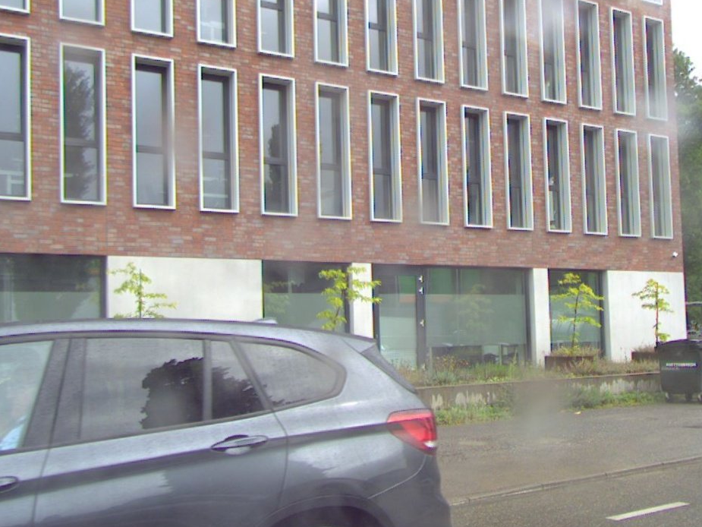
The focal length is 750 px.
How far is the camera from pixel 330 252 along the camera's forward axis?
659 inches

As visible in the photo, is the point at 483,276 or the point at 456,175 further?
the point at 483,276

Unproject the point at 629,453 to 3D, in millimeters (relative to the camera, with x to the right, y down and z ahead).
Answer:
(3378, 2218, 9003)

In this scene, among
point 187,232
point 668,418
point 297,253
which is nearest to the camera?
point 668,418

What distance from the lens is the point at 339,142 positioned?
1736cm

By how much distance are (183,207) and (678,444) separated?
396 inches

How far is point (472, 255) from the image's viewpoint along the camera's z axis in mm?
18749

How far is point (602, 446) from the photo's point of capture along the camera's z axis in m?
9.44

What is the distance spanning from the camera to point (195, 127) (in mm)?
15423

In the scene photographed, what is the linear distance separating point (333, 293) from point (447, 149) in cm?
592

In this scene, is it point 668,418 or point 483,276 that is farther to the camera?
point 483,276

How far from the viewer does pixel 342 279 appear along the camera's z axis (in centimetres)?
1464

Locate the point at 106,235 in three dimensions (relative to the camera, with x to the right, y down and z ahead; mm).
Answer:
(-4710, -513, 14411)

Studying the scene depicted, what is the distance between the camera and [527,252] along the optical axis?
64.0 ft

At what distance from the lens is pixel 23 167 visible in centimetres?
1399

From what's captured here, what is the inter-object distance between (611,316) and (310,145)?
32.7 feet

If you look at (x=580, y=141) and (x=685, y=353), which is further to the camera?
(x=580, y=141)

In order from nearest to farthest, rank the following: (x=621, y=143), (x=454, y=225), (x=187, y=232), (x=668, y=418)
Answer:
(x=668, y=418), (x=187, y=232), (x=454, y=225), (x=621, y=143)

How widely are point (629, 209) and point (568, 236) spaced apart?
2.74m

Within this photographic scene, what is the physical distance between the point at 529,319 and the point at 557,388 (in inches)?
175

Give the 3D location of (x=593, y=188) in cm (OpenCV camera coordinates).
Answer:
(682, -200, 2119)

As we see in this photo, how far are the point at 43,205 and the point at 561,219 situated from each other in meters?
13.1

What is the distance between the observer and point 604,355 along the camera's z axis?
59.5ft
